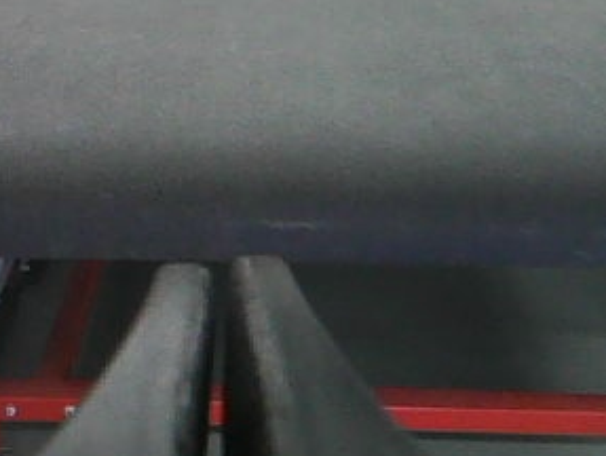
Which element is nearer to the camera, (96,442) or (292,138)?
(96,442)

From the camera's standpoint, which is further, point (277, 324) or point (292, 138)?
point (292, 138)

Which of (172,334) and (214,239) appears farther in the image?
(214,239)

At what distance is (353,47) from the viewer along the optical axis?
79.3 centimetres

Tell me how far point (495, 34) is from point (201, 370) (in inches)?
30.12

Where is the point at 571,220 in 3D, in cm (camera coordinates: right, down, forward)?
(16.1, -0.6, 65.5)

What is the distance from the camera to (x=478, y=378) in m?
1.585

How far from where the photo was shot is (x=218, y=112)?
687 mm

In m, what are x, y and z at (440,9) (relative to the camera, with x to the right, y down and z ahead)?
(0.117, -0.185, 0.884)

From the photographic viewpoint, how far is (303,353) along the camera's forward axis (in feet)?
0.318

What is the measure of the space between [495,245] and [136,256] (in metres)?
0.219

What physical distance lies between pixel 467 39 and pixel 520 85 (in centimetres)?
9.9

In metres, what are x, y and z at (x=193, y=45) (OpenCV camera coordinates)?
(-0.084, -0.140, 0.792)

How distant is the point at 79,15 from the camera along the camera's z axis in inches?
33.45

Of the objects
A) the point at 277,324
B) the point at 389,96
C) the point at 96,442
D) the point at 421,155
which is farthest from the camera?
the point at 389,96

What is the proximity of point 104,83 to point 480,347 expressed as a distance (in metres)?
1.178

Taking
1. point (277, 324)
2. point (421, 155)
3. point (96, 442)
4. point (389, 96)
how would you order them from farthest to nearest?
1. point (389, 96)
2. point (421, 155)
3. point (277, 324)
4. point (96, 442)

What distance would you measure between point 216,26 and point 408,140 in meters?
0.243

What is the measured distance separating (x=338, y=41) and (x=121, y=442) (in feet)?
2.444

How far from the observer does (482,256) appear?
0.622 metres

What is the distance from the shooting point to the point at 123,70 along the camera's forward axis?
0.744 metres

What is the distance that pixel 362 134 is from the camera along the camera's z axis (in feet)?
2.187

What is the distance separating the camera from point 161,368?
93mm
